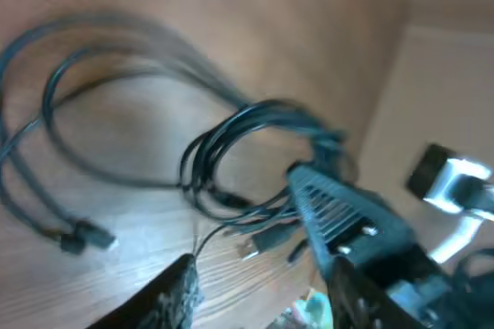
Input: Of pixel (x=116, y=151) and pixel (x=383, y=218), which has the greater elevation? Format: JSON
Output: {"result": "pixel (x=383, y=218)"}
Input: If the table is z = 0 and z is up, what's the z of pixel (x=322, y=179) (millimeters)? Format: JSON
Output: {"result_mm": 129}
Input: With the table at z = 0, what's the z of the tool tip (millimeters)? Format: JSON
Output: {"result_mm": 154}
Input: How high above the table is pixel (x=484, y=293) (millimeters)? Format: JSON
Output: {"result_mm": 245}
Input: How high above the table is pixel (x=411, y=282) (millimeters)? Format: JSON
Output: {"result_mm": 200}
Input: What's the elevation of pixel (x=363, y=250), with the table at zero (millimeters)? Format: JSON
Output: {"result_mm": 167}
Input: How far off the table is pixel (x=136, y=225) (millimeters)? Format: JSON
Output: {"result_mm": 0}
